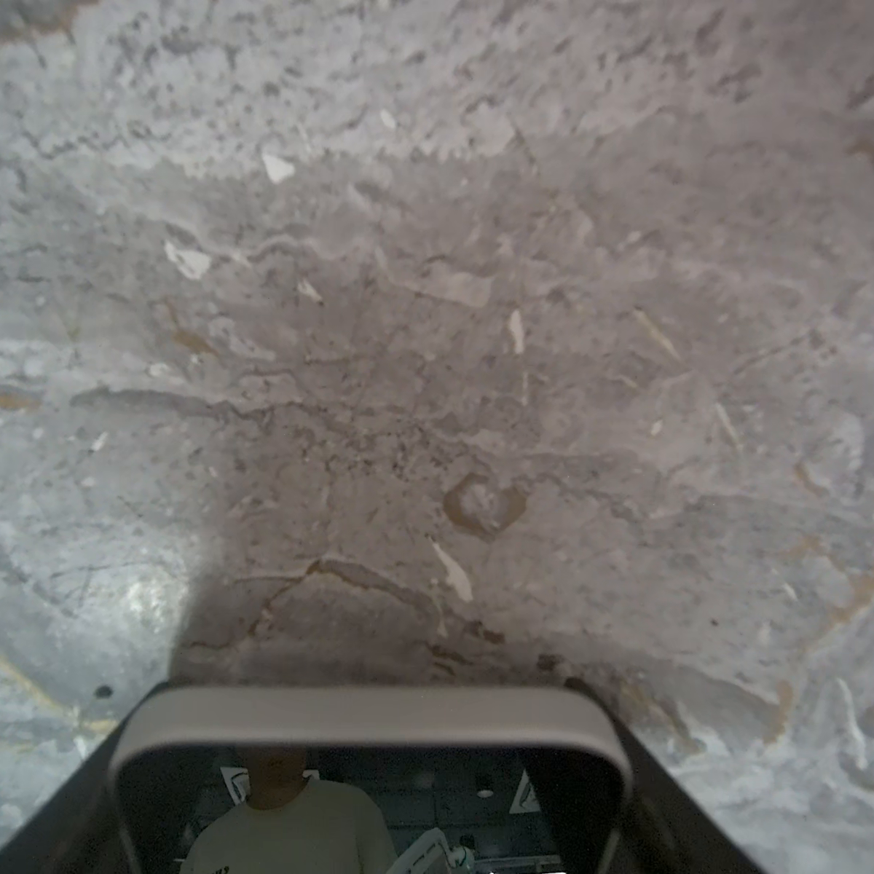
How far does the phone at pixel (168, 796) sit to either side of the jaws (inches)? Should be 1.1 in left.
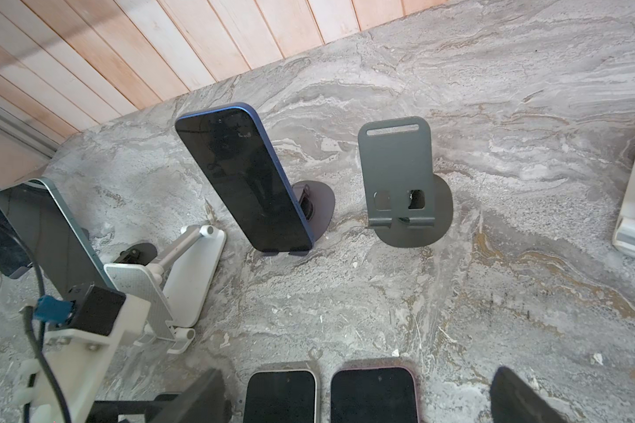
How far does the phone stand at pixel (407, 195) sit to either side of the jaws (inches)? Should be 1.8 in right.
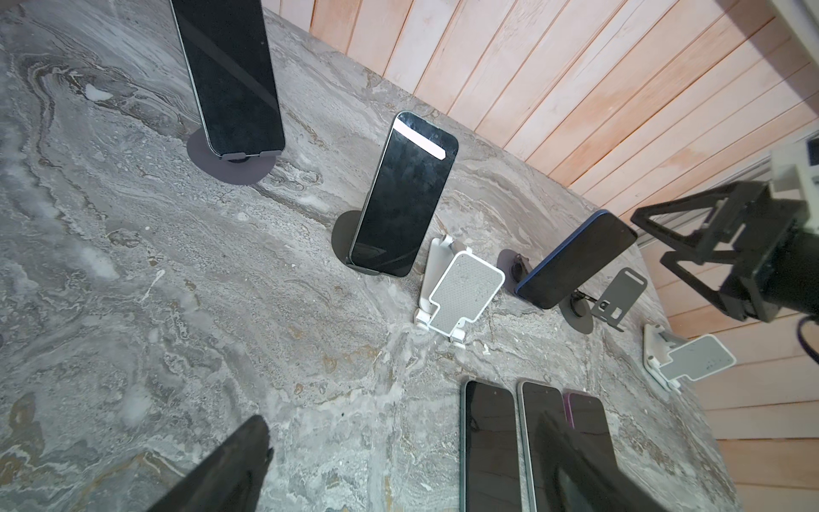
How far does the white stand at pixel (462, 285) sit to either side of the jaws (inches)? Should be 2.8 in right.
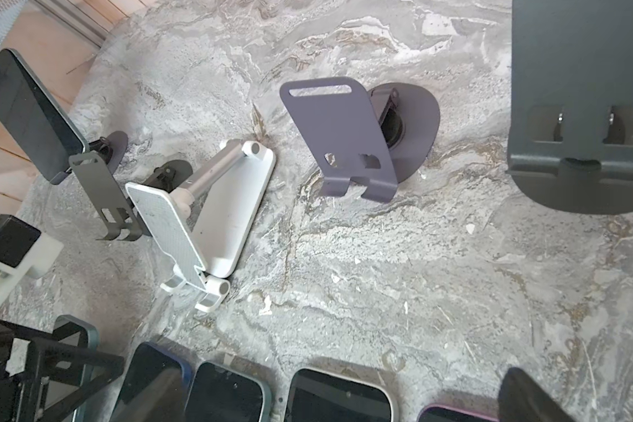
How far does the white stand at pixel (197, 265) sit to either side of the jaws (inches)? Should be 4.2 in left.
